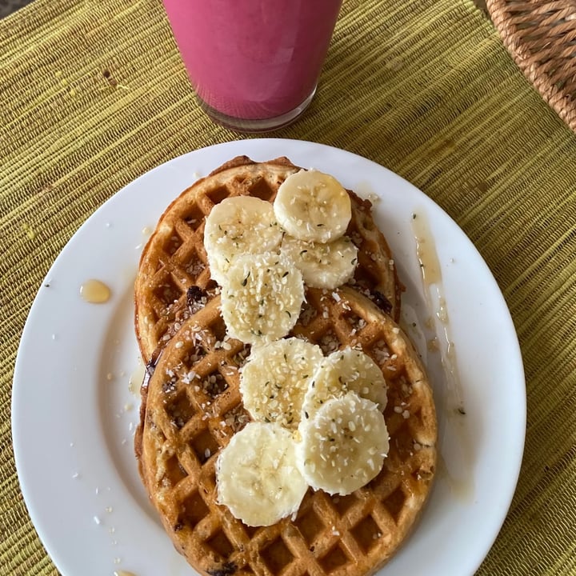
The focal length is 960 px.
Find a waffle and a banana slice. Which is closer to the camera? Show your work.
Waffle: at (188, 254), depth ≈ 37.7 cm
Banana slice: at (260, 475), depth ≈ 33.2 cm
Depths: 33.2 < 37.7
Closer: banana slice
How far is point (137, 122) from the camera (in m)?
0.440
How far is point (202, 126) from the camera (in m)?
0.442
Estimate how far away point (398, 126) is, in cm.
44.4
